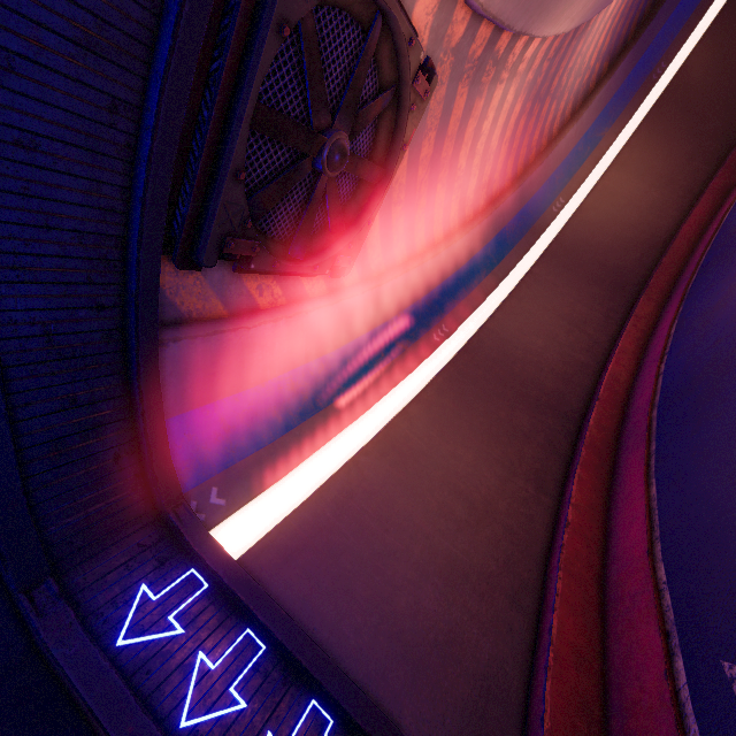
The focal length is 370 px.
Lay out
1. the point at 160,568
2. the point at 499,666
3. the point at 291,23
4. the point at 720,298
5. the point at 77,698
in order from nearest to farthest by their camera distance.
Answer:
the point at 77,698 → the point at 291,23 → the point at 160,568 → the point at 499,666 → the point at 720,298

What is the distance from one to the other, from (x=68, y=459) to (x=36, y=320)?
217 cm

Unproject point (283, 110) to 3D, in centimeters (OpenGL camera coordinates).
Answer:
(-156, 475, -680)

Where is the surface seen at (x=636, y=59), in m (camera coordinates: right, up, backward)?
(19.87, 22.85, -27.23)

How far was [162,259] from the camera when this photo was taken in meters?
7.00

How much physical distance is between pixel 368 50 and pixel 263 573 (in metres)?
10.5

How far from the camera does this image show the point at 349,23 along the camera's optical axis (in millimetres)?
6934

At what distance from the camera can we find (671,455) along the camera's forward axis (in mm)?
11531

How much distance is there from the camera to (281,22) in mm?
5219

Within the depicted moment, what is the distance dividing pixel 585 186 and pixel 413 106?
83.2 ft

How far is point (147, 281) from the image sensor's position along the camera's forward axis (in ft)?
19.7

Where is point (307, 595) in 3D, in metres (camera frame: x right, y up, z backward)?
(-1.23, -4.63, -7.50)

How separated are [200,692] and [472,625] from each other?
5.97 m

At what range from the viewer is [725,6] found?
90.6 ft

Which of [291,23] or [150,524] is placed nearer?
[291,23]

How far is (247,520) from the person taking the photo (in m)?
8.56

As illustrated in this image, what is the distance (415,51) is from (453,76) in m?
4.62

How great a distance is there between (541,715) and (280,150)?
1204 cm

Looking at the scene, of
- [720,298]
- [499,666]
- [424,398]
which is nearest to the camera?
[499,666]

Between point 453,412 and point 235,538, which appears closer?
point 235,538

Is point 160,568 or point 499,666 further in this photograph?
point 499,666

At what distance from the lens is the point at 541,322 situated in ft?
68.5

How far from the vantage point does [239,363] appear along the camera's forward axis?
8.90 metres
